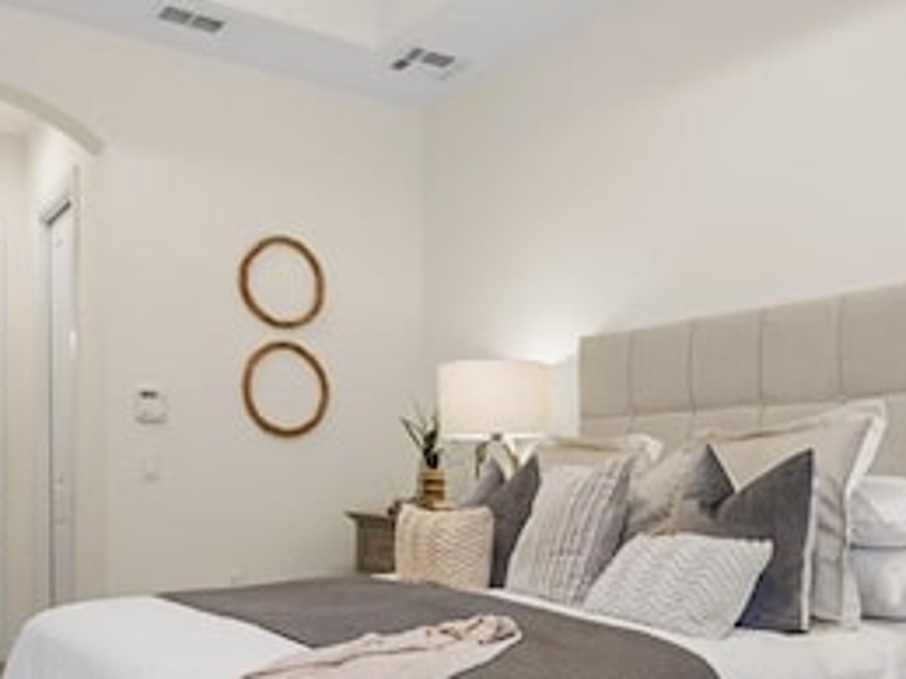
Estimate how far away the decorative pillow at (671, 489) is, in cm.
259.2
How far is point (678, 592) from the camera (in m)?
2.18
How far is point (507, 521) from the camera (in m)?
2.99
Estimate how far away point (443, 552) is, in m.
2.94
